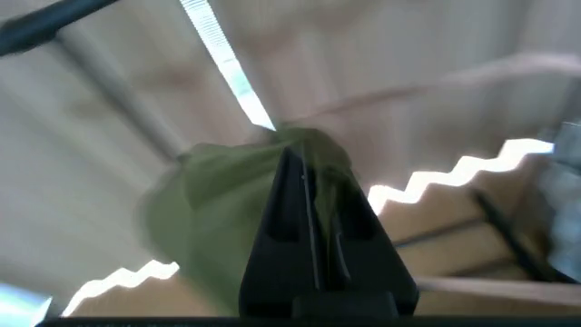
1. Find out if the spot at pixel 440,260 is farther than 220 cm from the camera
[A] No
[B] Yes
[A]
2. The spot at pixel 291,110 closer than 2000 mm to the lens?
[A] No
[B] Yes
[B]
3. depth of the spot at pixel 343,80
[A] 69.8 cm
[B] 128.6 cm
[A]
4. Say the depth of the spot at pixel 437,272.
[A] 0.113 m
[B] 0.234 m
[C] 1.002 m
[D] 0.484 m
[C]
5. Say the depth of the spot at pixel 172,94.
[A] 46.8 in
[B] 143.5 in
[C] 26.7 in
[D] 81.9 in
[C]
